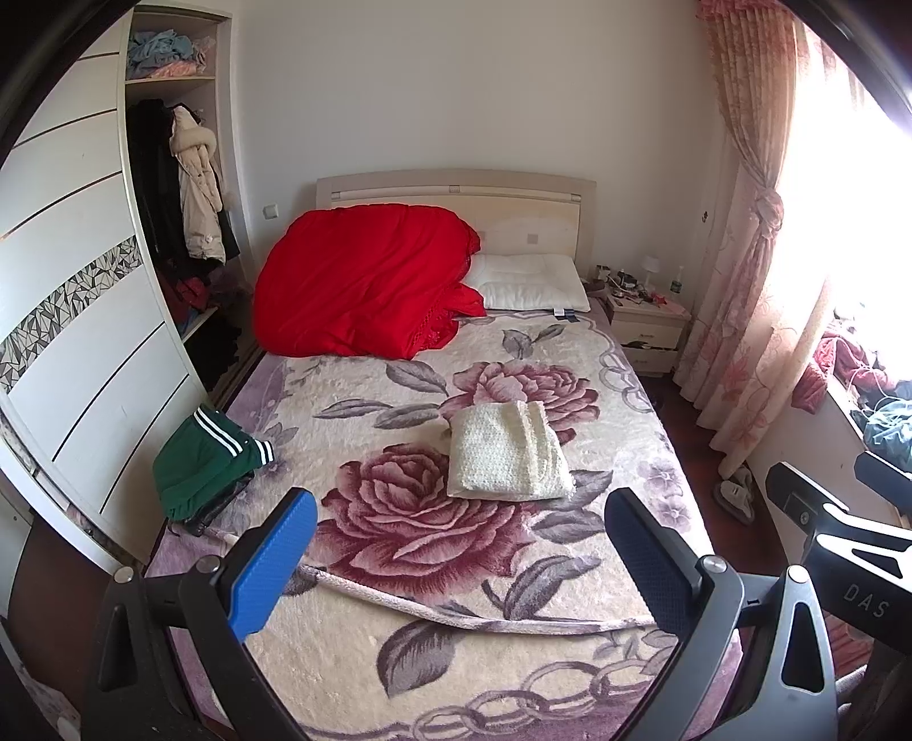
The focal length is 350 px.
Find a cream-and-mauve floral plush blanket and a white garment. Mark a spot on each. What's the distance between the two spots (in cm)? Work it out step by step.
Cream-and-mauve floral plush blanket: at (426, 616), depth ≈ 49.4 cm
White garment: at (505, 451), depth ≈ 72.2 cm
Offset in the image plane ≈ 29.1 cm
Depth offset = 72.2 - 49.4 = 22.8 cm
Distance = √(offset in the image plane² + depth offset²) = √(29.1² + 22.8²) = 37.0 cm
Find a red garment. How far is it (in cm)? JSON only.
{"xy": [359, 279], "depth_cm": 110.8}
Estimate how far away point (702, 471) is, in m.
1.18
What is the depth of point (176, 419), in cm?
113.2
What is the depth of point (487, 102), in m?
1.13
